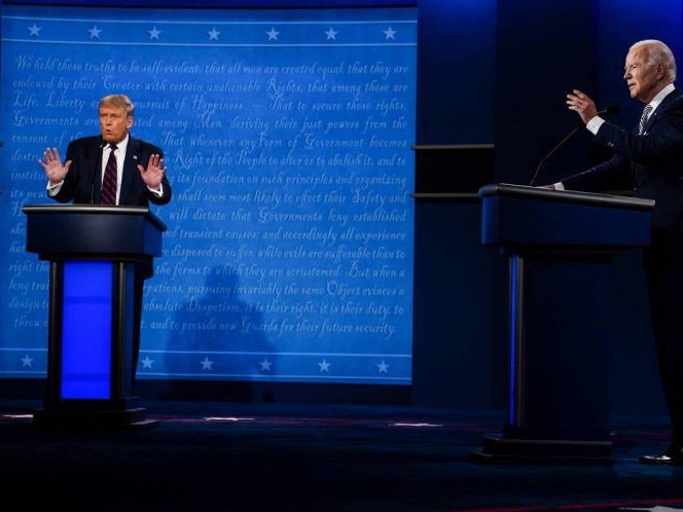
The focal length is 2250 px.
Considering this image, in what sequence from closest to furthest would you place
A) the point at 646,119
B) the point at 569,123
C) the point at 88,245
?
the point at 646,119
the point at 88,245
the point at 569,123

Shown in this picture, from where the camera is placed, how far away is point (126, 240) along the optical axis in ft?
32.2

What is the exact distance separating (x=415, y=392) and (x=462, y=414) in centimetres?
127

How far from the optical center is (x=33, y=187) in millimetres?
14270

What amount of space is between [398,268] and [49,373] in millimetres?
4442

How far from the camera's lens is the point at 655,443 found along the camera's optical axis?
374 inches

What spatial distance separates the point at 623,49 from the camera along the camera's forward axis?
13.4 m

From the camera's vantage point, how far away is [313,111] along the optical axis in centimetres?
1423

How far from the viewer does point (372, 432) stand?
10.1 meters

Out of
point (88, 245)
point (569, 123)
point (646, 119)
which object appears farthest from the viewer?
point (569, 123)

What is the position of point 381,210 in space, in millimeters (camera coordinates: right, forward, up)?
(249, 14124, 288)

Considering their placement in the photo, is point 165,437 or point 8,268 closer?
point 165,437

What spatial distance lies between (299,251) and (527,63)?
1.89 metres

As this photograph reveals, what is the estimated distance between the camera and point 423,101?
1403 cm

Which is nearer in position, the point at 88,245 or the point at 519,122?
the point at 88,245

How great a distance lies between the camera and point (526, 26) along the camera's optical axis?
44.7ft

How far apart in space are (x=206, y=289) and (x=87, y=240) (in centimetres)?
446

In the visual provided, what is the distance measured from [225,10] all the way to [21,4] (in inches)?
51.4

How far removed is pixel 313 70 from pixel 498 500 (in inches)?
333

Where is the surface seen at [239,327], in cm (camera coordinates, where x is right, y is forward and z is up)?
(-65, 1423, -45)

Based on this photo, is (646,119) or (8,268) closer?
(646,119)

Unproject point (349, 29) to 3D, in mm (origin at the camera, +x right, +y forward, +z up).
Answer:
(49, 14195, 1434)

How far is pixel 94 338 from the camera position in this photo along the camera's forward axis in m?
9.97
